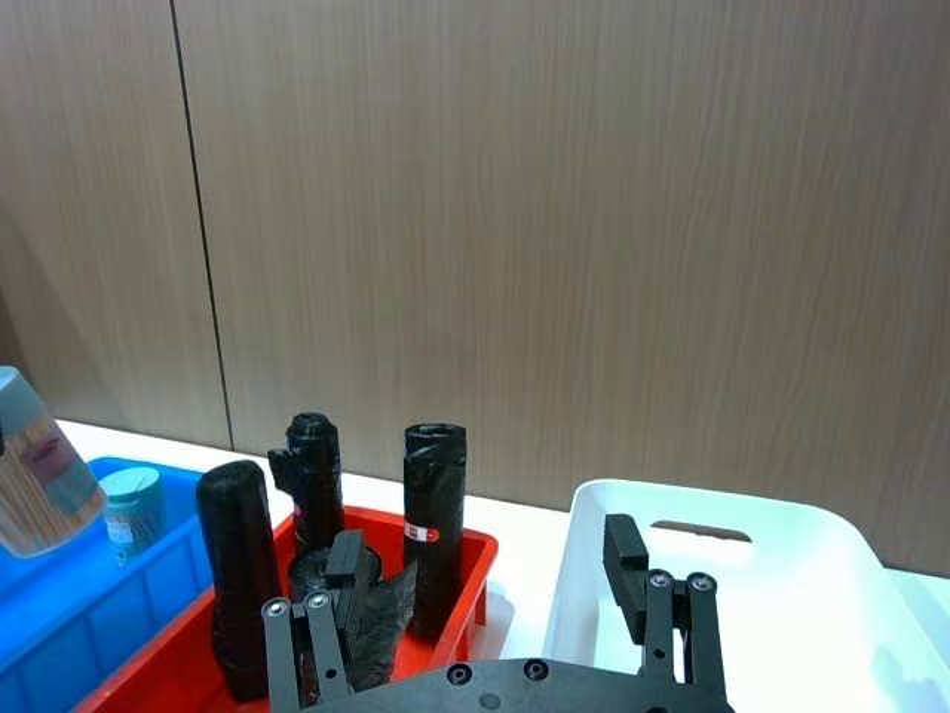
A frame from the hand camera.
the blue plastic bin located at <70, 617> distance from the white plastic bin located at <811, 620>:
51.3cm.
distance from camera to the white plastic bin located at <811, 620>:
42.6cm.
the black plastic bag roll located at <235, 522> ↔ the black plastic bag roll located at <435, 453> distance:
13.6cm.
